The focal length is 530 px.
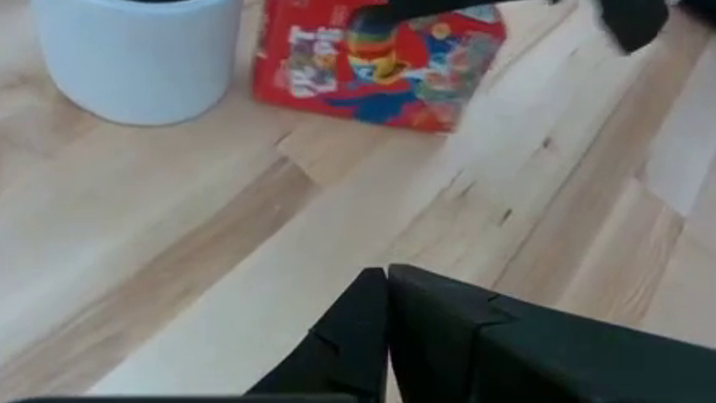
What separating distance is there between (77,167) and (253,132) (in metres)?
0.089

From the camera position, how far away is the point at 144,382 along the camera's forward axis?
0.663 feet

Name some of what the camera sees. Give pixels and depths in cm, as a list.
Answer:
- red cereal box (371, 51): 27.5 cm

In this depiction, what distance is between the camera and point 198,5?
0.735ft

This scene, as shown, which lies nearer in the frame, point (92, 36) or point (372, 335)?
point (372, 335)

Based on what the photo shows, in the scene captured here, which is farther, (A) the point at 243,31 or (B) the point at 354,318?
(A) the point at 243,31

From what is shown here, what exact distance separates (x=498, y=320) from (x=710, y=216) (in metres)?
0.377

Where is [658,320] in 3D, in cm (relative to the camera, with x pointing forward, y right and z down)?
(30.5, 17.0, 6.8)

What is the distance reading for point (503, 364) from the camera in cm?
5.7

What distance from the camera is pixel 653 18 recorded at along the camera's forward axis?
0.602 ft

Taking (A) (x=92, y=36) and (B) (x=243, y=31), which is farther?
(B) (x=243, y=31)

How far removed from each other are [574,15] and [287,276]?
14.59 inches

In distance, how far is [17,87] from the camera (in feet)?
0.836

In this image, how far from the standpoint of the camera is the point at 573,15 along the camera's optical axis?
46.7 cm

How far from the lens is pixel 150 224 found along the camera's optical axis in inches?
9.39

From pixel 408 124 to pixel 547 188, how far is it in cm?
9.7

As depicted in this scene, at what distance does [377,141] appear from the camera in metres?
0.312

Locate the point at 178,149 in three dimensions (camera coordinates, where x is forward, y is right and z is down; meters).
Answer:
(0.265, -0.091, -0.027)
